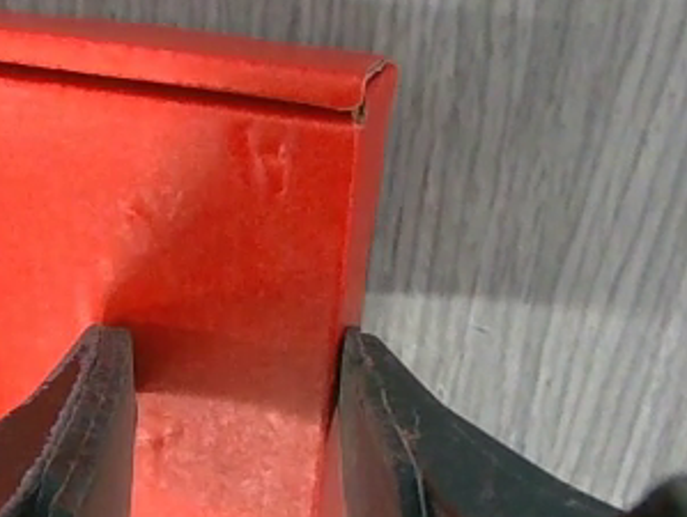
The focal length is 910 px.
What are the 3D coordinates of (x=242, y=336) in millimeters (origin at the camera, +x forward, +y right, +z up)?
(139, -16, -12)

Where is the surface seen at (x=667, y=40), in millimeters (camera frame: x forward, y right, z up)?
(145, 50, 34)

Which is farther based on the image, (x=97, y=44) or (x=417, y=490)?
(x=97, y=44)

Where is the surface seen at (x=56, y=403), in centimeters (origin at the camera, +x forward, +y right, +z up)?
(10.5, -3.4, -1.7)

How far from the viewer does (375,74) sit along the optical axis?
13.1 centimetres

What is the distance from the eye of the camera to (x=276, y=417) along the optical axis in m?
0.144

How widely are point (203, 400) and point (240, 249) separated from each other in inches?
1.11

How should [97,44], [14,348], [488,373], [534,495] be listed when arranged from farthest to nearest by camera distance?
1. [488,373]
2. [14,348]
3. [97,44]
4. [534,495]

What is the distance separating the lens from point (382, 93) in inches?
5.49

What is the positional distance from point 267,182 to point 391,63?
3.1 centimetres

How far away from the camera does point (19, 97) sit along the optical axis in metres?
0.130

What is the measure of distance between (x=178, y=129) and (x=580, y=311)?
0.260 feet

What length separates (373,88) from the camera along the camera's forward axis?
129mm

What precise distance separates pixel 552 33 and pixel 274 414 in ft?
0.246

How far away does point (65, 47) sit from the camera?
127 mm

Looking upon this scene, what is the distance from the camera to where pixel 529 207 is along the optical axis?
0.157 metres

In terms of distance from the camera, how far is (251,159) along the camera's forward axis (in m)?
0.127

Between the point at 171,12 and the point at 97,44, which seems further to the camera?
the point at 171,12

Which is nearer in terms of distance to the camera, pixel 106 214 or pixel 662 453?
pixel 106 214

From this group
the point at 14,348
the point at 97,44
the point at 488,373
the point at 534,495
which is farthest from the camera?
the point at 488,373

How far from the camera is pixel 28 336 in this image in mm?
147

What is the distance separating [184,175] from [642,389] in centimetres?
9.2

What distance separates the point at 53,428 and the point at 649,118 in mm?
105
